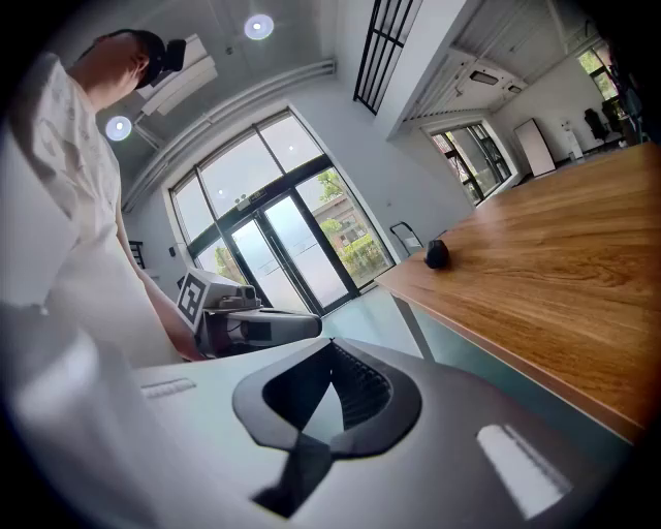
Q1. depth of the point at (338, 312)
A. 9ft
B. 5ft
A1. A

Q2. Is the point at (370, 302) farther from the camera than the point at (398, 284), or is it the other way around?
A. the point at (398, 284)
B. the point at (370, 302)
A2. B

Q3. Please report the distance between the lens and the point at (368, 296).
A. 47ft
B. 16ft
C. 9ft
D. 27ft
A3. C

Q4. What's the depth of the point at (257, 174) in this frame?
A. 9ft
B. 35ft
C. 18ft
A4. A

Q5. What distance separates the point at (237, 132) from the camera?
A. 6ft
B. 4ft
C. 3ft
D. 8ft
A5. D

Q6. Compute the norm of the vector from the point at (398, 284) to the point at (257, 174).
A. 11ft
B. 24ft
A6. A

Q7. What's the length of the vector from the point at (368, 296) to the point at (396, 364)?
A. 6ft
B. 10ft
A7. B

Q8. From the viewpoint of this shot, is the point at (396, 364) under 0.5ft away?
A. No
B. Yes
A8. B

